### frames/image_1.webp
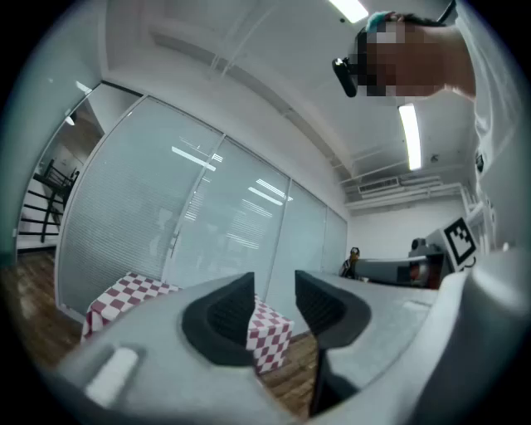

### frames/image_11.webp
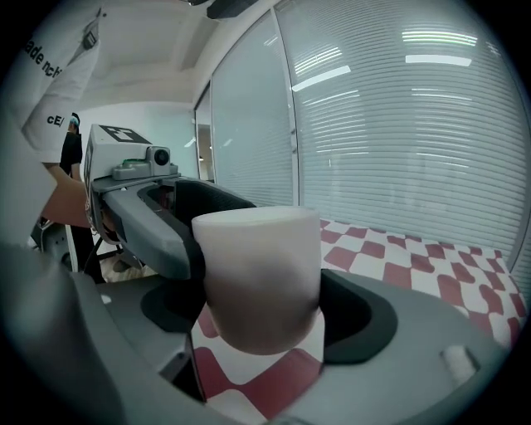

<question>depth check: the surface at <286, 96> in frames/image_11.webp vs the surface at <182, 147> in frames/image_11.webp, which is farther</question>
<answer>The surface at <182, 147> in frames/image_11.webp</answer>
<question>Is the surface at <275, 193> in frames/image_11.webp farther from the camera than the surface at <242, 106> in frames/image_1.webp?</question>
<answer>No</answer>
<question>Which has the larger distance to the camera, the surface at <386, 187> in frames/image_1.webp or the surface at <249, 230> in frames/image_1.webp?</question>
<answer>The surface at <386, 187> in frames/image_1.webp</answer>
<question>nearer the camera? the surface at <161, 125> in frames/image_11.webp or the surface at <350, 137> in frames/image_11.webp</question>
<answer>The surface at <350, 137> in frames/image_11.webp</answer>
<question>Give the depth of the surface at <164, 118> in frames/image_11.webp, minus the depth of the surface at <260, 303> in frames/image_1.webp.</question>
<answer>0.58 m</answer>
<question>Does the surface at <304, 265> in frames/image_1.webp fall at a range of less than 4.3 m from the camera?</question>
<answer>Yes</answer>
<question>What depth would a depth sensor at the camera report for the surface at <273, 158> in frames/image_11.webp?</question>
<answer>0.78 m</answer>
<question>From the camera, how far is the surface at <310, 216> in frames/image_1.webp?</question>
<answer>2.36 m</answer>
